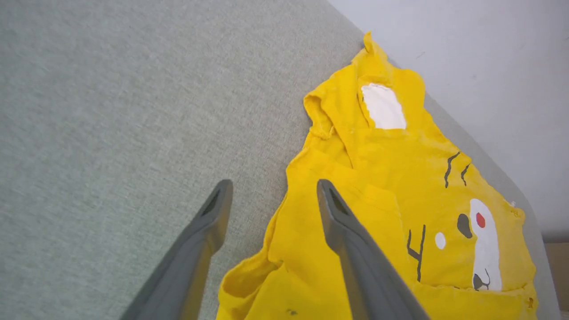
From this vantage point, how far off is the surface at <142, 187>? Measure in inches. Approximately 5.0 in.
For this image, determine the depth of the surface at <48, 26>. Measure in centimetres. It's 13.1 cm away.
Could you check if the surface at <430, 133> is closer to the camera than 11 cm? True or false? false
